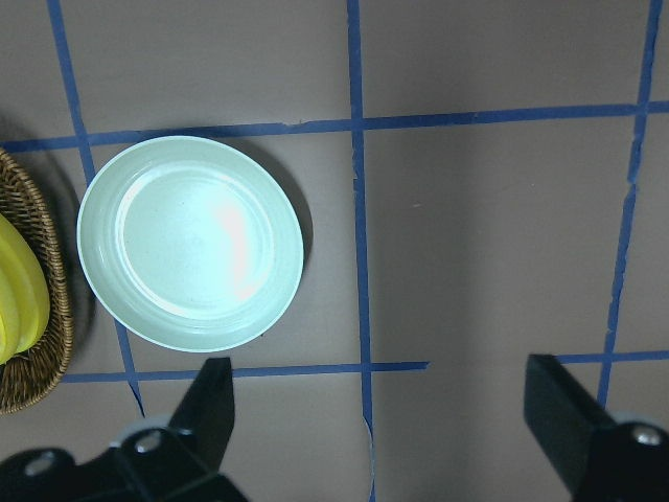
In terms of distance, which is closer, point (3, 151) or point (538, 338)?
point (3, 151)

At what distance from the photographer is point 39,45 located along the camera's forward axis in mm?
398

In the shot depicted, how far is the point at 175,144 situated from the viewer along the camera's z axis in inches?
15.77

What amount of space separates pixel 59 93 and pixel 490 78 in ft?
1.182

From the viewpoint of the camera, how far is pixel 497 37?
0.391m

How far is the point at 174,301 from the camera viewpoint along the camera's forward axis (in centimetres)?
45.9

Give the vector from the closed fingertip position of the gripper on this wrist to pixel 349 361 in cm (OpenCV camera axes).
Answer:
(-0.5, 7.2, 32.6)

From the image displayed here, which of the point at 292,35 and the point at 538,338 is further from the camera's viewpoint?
the point at 538,338

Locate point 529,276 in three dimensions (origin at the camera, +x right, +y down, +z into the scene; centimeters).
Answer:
(17.3, 2.5, 45.4)

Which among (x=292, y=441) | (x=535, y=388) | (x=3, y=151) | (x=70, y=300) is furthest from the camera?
(x=292, y=441)

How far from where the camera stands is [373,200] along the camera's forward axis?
0.434 metres

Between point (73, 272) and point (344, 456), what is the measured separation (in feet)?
1.082

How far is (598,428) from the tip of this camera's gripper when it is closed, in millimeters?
69

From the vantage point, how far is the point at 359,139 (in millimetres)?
417

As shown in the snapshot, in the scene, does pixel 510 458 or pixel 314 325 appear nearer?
pixel 314 325

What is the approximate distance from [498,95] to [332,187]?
0.158m

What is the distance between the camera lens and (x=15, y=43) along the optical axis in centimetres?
39.8

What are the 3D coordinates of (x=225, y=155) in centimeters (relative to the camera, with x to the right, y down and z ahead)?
(-9.8, -7.8, 40.6)

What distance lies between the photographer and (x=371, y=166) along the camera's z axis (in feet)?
1.392

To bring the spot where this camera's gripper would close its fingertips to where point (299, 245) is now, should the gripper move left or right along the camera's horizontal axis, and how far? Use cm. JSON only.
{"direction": "left", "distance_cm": 4.9}

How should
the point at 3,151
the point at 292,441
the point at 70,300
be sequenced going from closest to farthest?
the point at 3,151 < the point at 70,300 < the point at 292,441

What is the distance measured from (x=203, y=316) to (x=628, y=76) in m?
0.424

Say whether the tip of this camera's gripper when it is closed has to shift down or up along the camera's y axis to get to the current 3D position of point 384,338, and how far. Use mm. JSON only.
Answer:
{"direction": "down", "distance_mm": 48}

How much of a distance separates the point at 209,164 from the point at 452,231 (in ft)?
0.724

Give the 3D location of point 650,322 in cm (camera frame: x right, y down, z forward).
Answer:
(29.6, 7.0, 46.8)

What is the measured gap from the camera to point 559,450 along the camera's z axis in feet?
0.399

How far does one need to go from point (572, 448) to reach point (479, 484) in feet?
1.562
